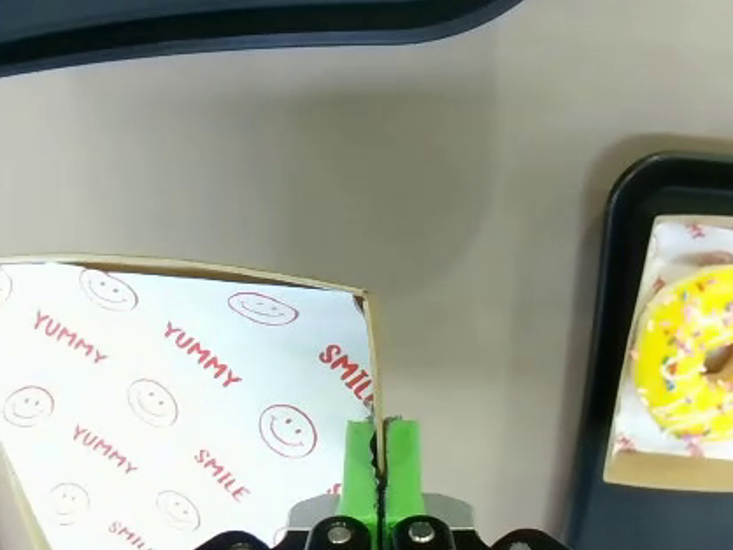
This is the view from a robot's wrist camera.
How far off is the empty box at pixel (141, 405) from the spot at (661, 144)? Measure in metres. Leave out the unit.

0.260

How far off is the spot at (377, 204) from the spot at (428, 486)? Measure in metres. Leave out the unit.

0.176

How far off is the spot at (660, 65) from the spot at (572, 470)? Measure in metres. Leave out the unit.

0.232

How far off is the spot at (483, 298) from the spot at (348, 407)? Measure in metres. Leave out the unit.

0.191

